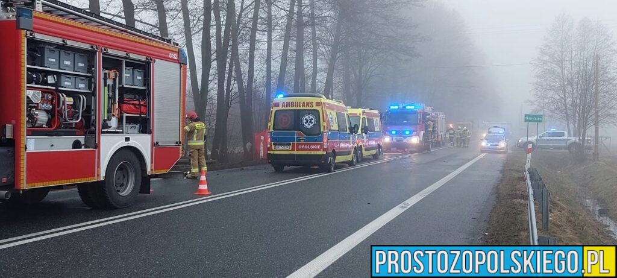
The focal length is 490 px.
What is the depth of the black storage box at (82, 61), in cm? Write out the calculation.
Edges: (81, 53), (81, 72)
True size: about 28.3 cm
Apparent size = 72 - 53 = 19 px
Depth = focal length * true size / apparent size = 490 * 28.3 / 19 = 729.8 cm
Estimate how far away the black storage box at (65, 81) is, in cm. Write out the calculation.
Edges: (56, 81), (75, 81)
True size: about 26.2 cm
Apparent size = 75 - 56 = 19 px
Depth = focal length * true size / apparent size = 490 * 26.2 / 19 = 675.7 cm
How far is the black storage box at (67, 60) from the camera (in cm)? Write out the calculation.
Edges: (67, 50), (67, 70)
True size: about 27.7 cm
Apparent size = 70 - 50 = 20 px
Depth = focal length * true size / apparent size = 490 * 27.7 / 20 = 678.6 cm
